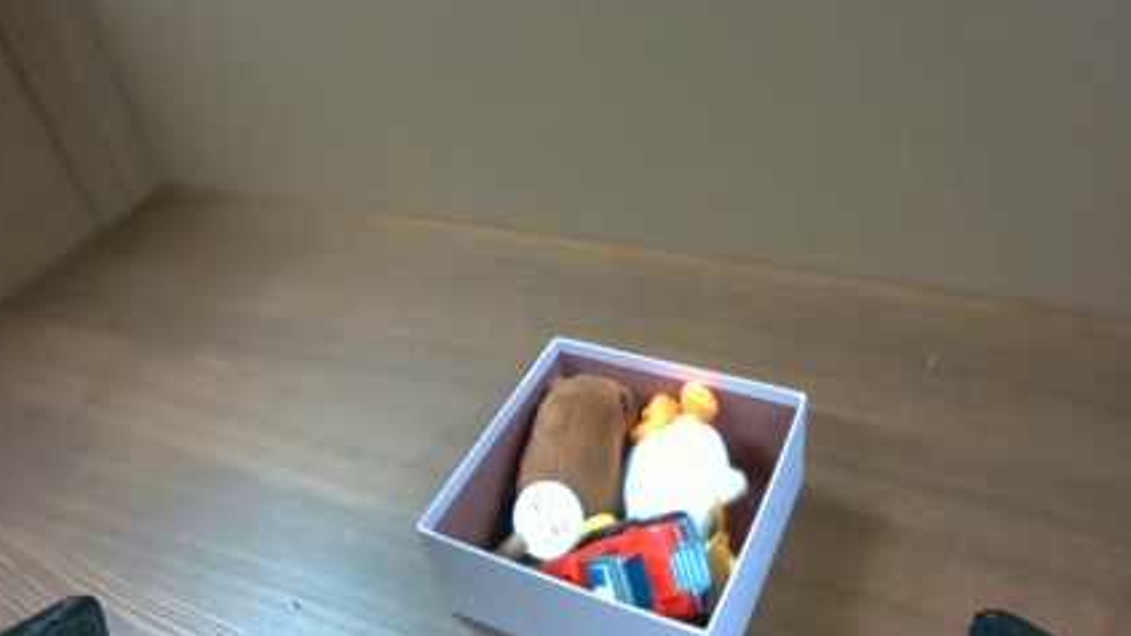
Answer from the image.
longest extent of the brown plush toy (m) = 0.124
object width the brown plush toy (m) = 0.066
